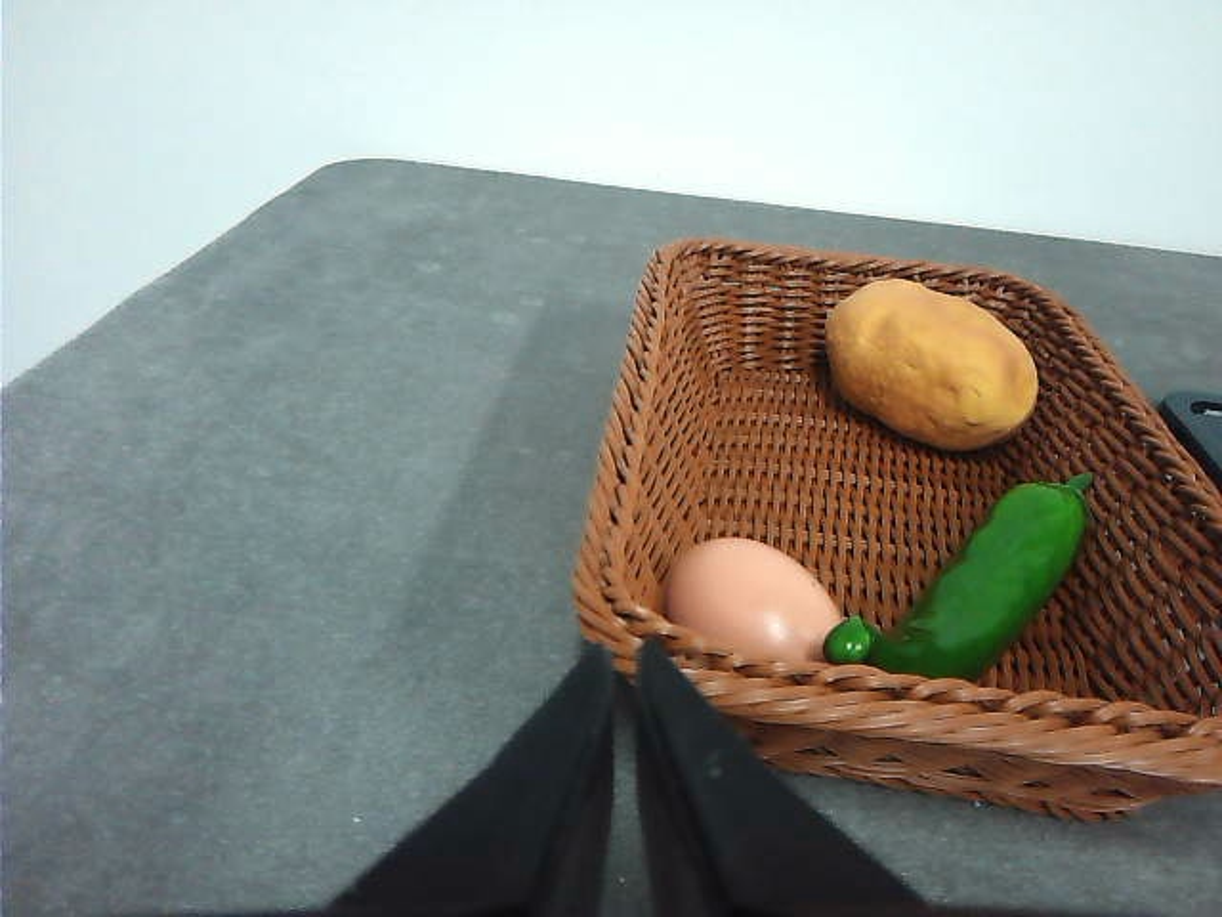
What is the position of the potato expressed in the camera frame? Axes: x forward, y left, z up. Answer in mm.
(350, -124, 39)
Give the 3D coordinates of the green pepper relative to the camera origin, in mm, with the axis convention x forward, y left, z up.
(268, -111, -38)
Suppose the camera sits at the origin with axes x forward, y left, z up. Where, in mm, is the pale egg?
(241, -34, -39)
